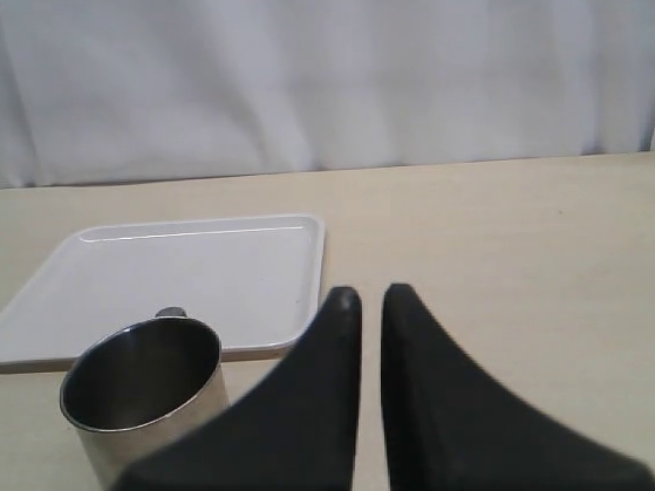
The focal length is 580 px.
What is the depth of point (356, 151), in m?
0.73
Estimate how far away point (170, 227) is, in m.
0.62
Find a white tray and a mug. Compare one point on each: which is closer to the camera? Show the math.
White tray: at (244, 274), depth ≈ 53.9 cm
Mug: at (148, 383), depth ≈ 35.8 cm
Compare the depths: 35.8 < 53.9
Answer: mug
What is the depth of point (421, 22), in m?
0.64
